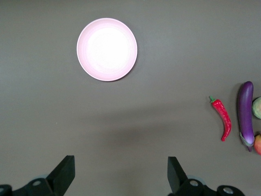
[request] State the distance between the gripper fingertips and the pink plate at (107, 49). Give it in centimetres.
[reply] 43.6 cm.
